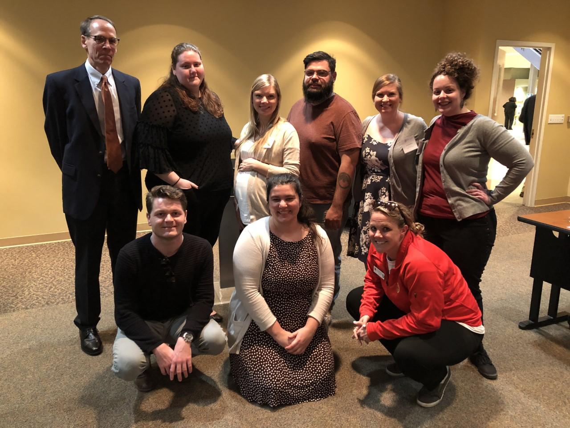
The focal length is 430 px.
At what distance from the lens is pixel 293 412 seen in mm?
1842

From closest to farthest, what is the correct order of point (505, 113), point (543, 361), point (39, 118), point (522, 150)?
point (522, 150) < point (543, 361) < point (39, 118) < point (505, 113)

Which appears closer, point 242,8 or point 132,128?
point 132,128

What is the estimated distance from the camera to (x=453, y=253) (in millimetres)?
2004

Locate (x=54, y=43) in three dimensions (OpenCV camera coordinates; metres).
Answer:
(-2.06, -1.52, 3.84)

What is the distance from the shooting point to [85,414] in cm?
183

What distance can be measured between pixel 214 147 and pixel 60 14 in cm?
274

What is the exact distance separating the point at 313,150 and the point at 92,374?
1.58 metres

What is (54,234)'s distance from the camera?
167 inches

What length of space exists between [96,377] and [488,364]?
193 cm

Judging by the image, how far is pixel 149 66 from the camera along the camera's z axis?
13.7 ft

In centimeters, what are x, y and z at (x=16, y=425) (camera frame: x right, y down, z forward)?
(-110, 87, 176)

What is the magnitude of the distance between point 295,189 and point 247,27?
3205mm

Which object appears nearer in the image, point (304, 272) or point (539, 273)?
point (304, 272)

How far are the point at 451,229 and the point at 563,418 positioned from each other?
91 centimetres

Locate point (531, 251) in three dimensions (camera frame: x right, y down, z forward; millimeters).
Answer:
(2314, 348, 4023)

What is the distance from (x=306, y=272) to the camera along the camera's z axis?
197 centimetres

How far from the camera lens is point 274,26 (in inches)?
181

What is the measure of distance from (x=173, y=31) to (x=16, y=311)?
9.38 feet

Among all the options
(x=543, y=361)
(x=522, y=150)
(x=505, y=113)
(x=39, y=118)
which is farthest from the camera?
(x=505, y=113)

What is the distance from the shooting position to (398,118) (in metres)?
2.23

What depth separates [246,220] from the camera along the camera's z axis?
7.31 ft

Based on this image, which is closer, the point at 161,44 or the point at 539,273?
the point at 539,273
